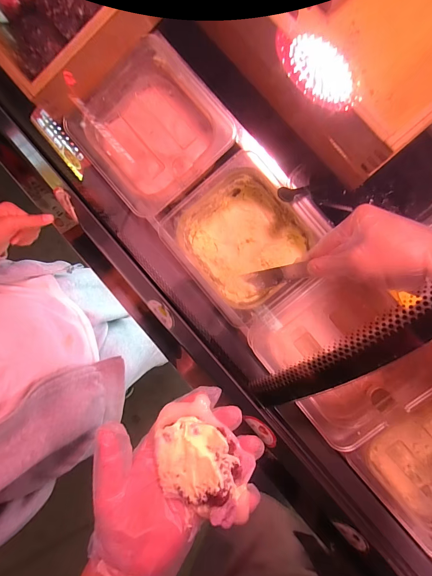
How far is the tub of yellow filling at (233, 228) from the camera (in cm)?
40.5
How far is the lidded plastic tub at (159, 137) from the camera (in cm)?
39.7
